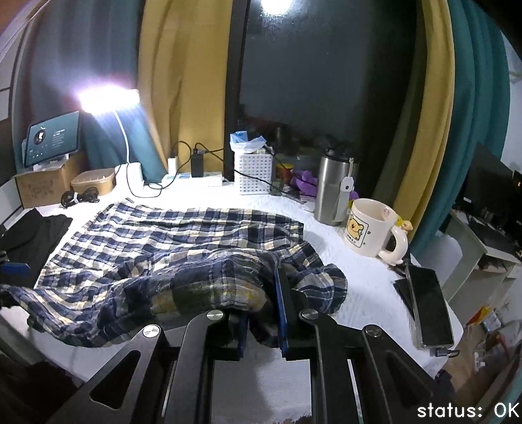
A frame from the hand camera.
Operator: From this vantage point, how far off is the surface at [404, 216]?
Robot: 58.8 cm
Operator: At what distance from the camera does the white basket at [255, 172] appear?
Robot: 54.2 cm
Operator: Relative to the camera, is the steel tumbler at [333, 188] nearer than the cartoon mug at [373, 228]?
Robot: No
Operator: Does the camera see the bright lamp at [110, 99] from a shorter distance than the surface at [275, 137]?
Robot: Yes
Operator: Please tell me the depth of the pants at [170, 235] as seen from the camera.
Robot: 37.0 cm
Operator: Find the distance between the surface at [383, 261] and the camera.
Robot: 34.2 cm
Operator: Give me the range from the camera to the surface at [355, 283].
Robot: 29.6 cm
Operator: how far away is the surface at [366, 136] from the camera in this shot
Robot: 62.5 cm
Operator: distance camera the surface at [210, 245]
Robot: 32.8 cm
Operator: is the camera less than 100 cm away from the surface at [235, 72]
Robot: Yes
